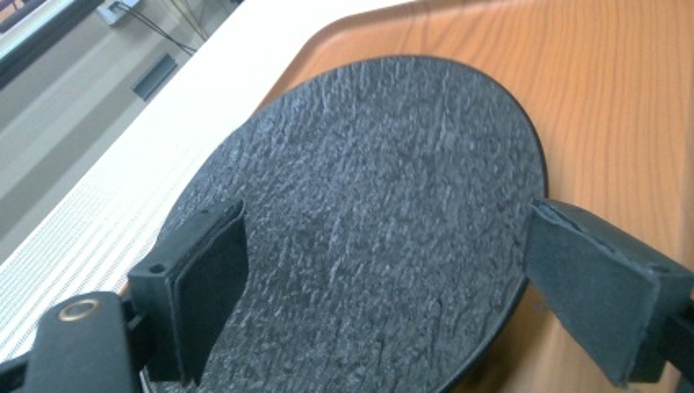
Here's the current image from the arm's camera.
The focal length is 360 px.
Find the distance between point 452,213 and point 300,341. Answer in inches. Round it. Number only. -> 3
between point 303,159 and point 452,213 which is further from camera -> point 303,159
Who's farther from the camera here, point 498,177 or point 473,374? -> point 498,177
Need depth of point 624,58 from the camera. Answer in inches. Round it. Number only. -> 7
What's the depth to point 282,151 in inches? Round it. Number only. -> 9
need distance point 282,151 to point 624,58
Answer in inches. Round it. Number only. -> 7
